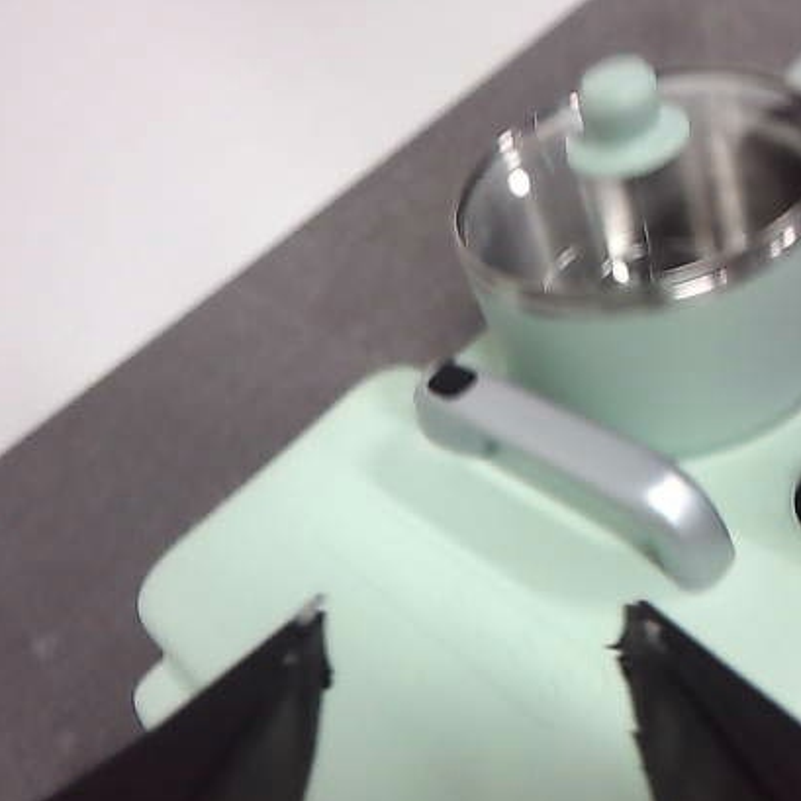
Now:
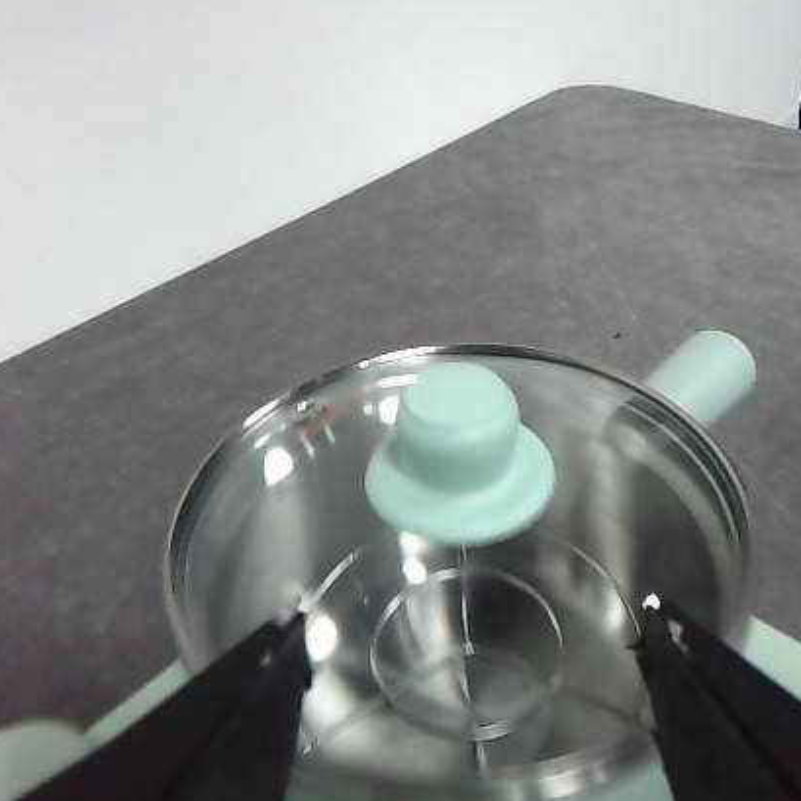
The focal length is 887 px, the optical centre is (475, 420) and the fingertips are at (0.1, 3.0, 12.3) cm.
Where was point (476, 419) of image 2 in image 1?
[630, 86]
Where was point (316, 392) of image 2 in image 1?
[533, 131]
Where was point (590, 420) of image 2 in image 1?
[717, 115]
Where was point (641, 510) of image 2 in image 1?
[755, 170]
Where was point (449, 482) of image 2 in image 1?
[618, 135]
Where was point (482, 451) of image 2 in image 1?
[637, 108]
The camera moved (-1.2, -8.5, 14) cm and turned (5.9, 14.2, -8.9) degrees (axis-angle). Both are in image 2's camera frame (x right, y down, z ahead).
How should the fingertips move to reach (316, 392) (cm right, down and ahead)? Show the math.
In image 1: (533, 131)
Lens distortion: small
Without the rotation = (533, 131) rotated by (-5.9, -14.2, 8.9) degrees = (350, 222)
Parallax in y = 222 - 392 = -170 px
Pixels from centre = 222 - 420 = -198 px
Depth = (focal length * move down - pixels from centre * move ahead) / parallax = (887 * (-8.5) - (-198) * 14) / (-170) = (-7539.5 - (-2772)) / (-170) = -4767.5 / (-170) = 28.0 cm
Right of the camera = (x - centre x) * depth / focal length = (316 - 475) * 28.0 / 887 = -5.0 cm
Down from the camera = (y - centre y) * depth / focal length = (392 - 420) * 28.0 / 887 = -0.9 cm
Offset = (right, down, depth) - fingertips = (-5.0, -0.9, 28.0) - (0.1, 3.0, 12.3) = (-5.1, -3.9, 15.7) cm
Would closing now pinch that exact spot? no
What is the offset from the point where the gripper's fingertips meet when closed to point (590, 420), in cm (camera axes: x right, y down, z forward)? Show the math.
In image 1: (717, 115)
Lens distortion: small
Without the rotation = (717, 115) rotated by (-5.9, -14.2, 8.9) degrees = (523, 245)
Parallax in y = 245 - 420 = -175 px
Pixels from centre = 245 - 420 = -175 px
Depth = (focal length * move down - pixels from centre * move ahead) / parallax = (887 * (-8.5) - (-175) * 14) / (-175) = (-7539.5 - (-2450)) / (-175) = -5089.5 / (-175) = 29.1 cm
Right of the camera = (x - centre x) * depth / focal length = (590 - 475) * 29.1 / 887 = 3.8 cm
Down from the camera = (y - centre y) * depth / focal length = (420 - 420) * 29.1 / 887 = 0.0 cm
Offset = (right, down, depth) - fingertips = (3.8, 0.0, 29.1) - (0.1, 3.0, 12.3) = (3.7, -3.0, 16.8) cm
Would closing now pinch that exact spot? no
